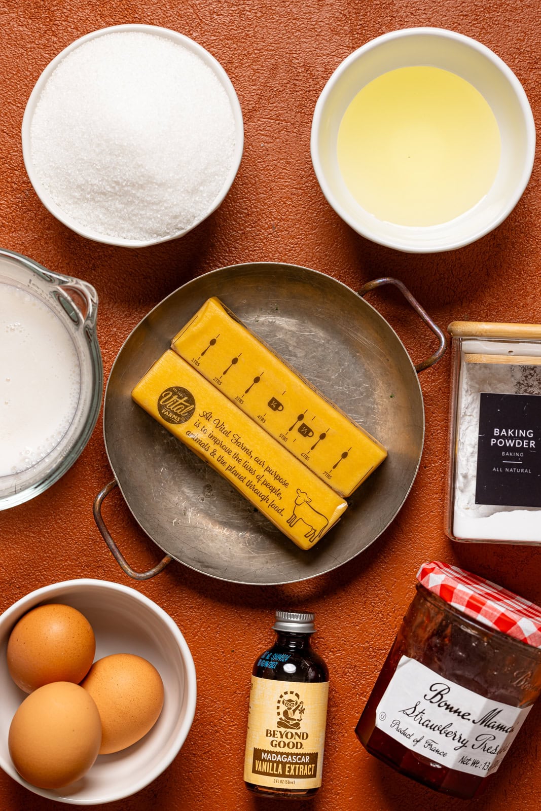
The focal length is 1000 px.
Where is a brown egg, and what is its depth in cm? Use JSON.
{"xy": [55, 735], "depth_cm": 45.8}
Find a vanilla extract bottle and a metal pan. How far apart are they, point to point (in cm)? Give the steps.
Vanilla extract bottle: at (288, 713), depth ≈ 50.7 cm
Metal pan: at (325, 363), depth ≈ 54.5 cm
Offset in the image plane ≈ 18.1 cm
Depth offset = 54.5 − 50.7 = 3.8 cm
Total distance = √(offset in the image plane² + depth offset²) = √(18.1² + 3.8²) = 18.5 cm
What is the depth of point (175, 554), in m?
0.537
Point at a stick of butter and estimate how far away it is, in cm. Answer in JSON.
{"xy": [278, 397], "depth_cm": 52.3}
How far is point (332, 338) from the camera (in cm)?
54.5
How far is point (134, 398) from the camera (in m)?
0.521
